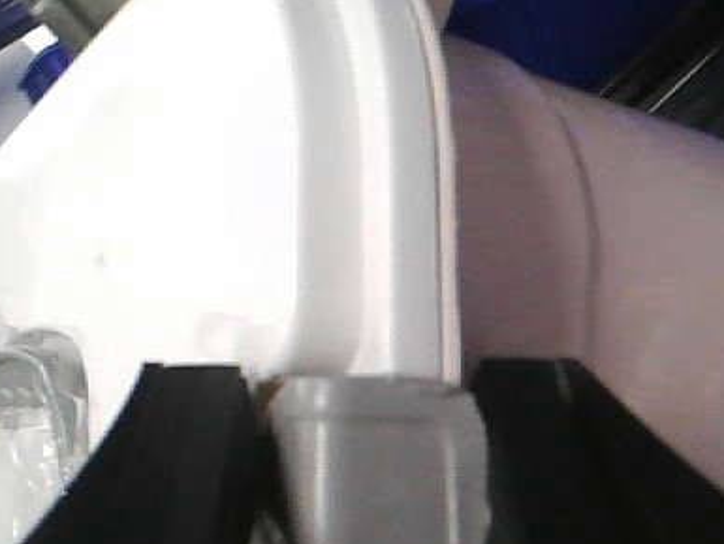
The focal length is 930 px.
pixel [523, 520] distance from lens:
0.088 meters
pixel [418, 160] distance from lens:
0.122 meters
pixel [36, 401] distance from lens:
0.202 meters
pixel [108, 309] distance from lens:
0.182 meters
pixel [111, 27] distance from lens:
0.206 meters
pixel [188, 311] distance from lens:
0.148 meters
